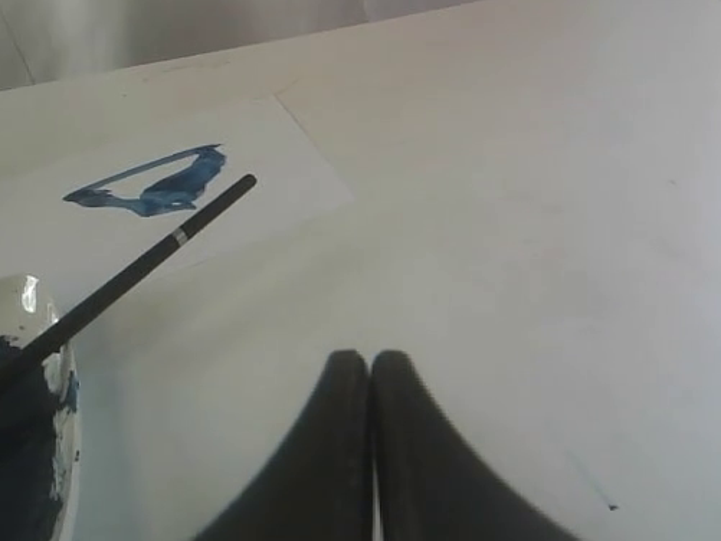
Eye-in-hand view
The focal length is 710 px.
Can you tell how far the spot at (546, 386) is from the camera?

Roughly 12 in from the viewpoint.

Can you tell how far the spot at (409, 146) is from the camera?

Roughly 19 in from the viewpoint.

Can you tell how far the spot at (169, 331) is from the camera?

Roughly 15 in from the viewpoint.

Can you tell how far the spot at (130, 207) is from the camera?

Roughly 20 in from the viewpoint.

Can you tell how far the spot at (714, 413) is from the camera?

Roughly 11 in from the viewpoint.

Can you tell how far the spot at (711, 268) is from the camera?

Roughly 14 in from the viewpoint.

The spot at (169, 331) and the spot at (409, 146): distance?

Around 8 in.

